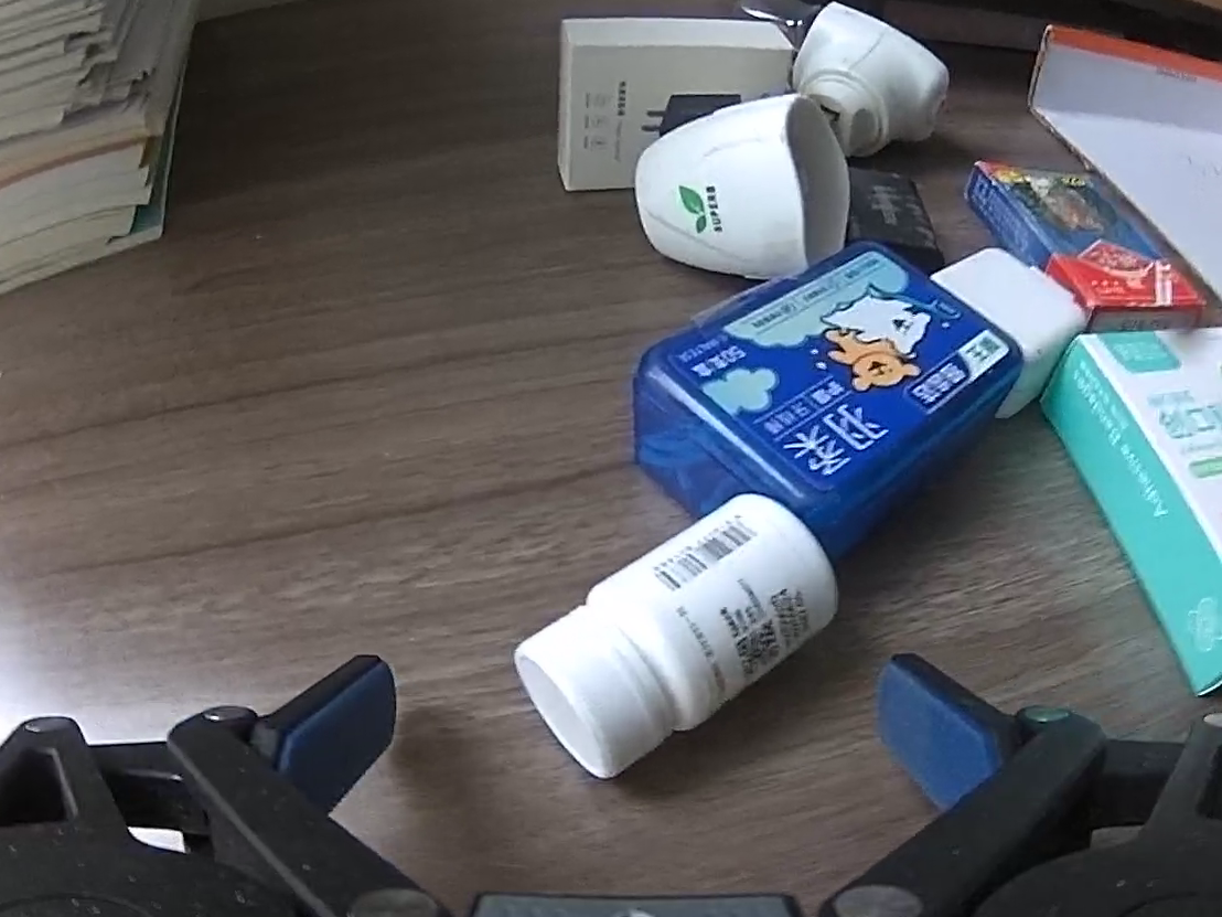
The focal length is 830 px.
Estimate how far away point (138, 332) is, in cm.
22.4
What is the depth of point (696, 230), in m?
0.227
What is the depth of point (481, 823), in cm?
14.3
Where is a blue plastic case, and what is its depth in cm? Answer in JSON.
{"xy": [825, 398], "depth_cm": 17.4}
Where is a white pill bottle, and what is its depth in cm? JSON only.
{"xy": [682, 630], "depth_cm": 13.9}
